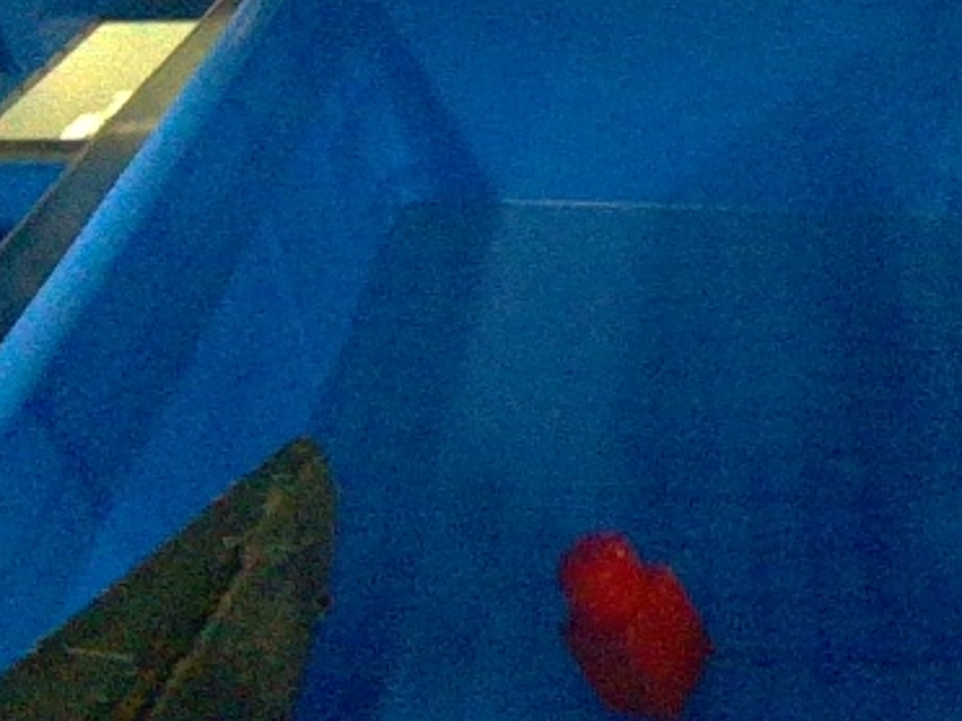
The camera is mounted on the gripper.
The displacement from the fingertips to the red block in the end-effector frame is 1cm to the left, 19cm down and 14cm forward.
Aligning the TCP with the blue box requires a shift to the left.
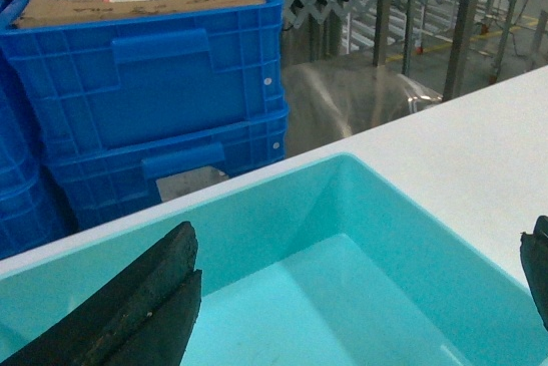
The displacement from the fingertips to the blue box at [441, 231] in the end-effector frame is 8cm to the right, 15cm down and 16cm forward.
